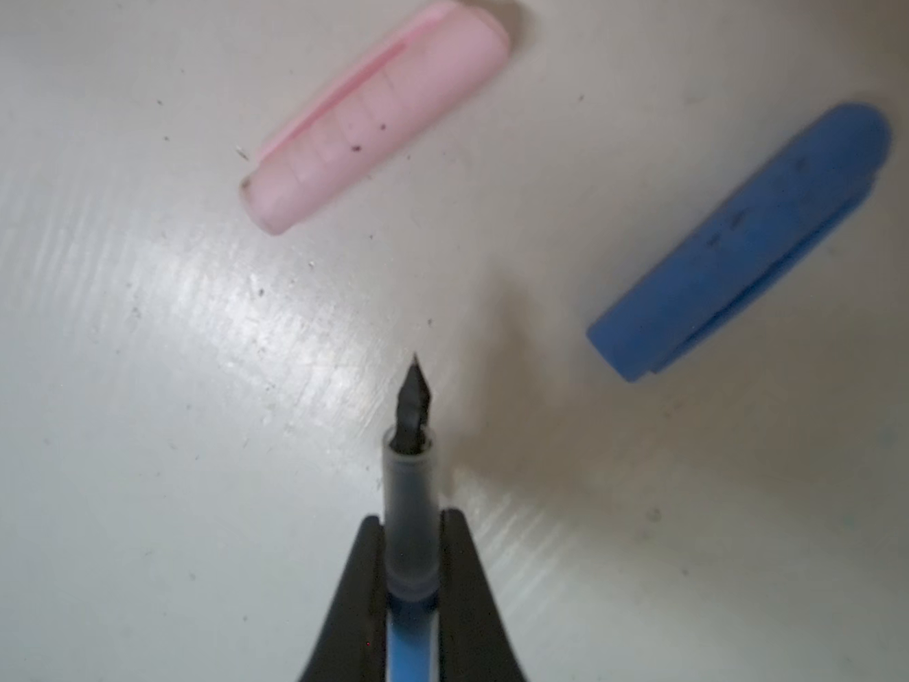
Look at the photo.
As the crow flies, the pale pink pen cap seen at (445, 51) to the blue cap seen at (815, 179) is 0.07 m.
